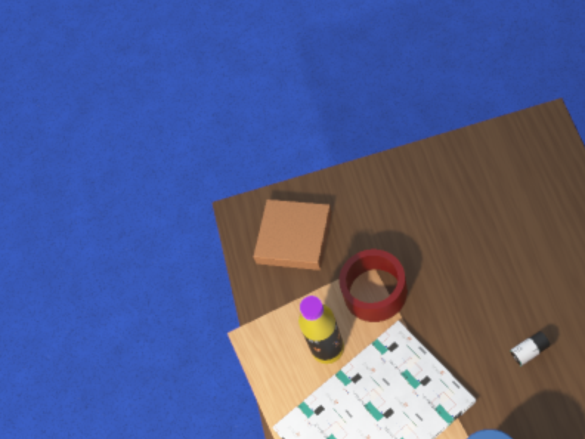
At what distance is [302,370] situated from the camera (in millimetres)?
1414

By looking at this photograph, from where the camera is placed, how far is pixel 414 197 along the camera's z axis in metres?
1.520

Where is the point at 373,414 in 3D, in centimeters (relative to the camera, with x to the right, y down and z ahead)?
(11.2, 27.0, 135.2)

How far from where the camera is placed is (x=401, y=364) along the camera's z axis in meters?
1.379

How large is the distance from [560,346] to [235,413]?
3.469 feet

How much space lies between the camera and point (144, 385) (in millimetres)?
2326

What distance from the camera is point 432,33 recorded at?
8.790 feet

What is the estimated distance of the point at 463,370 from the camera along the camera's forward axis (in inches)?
54.00

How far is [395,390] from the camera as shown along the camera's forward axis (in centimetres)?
136.2

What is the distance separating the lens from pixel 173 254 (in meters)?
2.485

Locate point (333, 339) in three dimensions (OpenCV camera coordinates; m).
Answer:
(0.056, 0.165, 1.350)

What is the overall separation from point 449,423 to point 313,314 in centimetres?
24.9

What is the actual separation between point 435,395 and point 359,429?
114 mm

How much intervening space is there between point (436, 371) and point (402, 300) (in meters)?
0.117

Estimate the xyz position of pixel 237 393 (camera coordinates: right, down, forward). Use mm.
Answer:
(-128, 404, 2273)

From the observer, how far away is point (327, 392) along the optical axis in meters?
1.379
